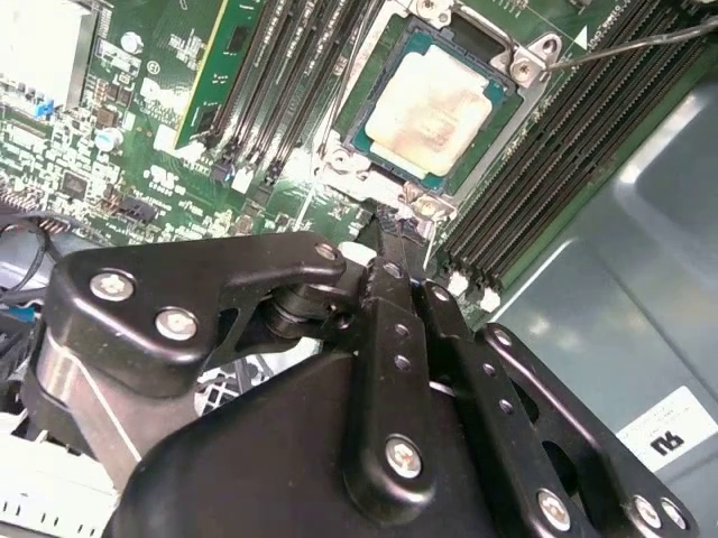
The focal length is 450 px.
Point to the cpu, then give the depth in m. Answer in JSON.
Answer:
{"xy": [432, 103], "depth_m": 0.183}

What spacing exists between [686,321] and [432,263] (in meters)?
0.111

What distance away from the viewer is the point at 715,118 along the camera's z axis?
0.574ft

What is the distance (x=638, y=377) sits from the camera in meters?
0.152

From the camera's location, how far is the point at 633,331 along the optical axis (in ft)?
0.532

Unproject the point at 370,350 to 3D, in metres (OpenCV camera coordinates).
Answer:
(0.003, 0.015, 0.082)

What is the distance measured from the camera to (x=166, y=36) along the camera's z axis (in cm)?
18.0

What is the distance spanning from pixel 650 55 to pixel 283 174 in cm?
16.2

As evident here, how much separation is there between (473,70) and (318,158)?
0.076 m

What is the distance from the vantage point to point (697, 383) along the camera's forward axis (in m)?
0.134

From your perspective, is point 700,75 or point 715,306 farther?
point 700,75

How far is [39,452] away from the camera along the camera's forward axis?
0.208 metres

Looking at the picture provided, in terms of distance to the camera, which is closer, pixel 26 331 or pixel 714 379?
pixel 714 379

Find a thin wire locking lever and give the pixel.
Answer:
(631, 47)

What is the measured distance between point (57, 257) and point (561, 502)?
25.9cm

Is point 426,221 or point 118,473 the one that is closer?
point 118,473

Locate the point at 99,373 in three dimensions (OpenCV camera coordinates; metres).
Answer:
(-0.038, 0.016, 0.066)

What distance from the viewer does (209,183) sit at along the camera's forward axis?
0.214m

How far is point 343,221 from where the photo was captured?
0.733 feet
